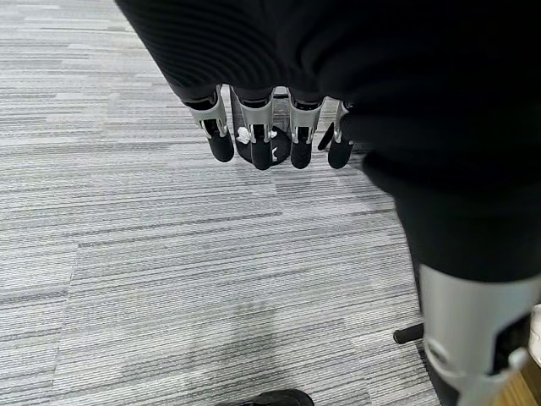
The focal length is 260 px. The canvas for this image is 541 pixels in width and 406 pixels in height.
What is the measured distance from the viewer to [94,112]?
2.451 ft

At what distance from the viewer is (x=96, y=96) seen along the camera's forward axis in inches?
30.66

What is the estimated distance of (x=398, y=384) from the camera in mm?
537

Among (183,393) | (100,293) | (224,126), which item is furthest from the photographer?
(100,293)

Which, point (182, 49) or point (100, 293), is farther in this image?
point (100, 293)

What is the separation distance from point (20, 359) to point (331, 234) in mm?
660

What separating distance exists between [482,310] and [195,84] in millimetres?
106

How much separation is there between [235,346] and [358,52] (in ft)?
1.823

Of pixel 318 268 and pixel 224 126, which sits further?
pixel 318 268

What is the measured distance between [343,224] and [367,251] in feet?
0.300

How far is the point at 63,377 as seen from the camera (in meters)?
0.446

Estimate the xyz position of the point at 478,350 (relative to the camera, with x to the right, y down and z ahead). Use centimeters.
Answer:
(5.7, 3.7, 7.4)

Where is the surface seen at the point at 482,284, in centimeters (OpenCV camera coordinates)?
(5.0, 1.6, 6.5)

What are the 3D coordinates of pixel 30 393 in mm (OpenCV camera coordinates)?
(-404, 287, 426)

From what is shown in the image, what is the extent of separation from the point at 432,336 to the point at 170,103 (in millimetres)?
910

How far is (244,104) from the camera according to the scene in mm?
141

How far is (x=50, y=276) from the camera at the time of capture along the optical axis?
51.9 cm

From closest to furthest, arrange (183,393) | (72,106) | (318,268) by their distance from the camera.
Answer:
(183,393) < (318,268) < (72,106)

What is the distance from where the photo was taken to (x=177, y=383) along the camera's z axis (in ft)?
1.552

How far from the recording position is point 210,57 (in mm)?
72

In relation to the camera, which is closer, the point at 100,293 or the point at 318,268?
the point at 100,293

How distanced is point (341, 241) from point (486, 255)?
0.632 metres

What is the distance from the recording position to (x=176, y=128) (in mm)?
770
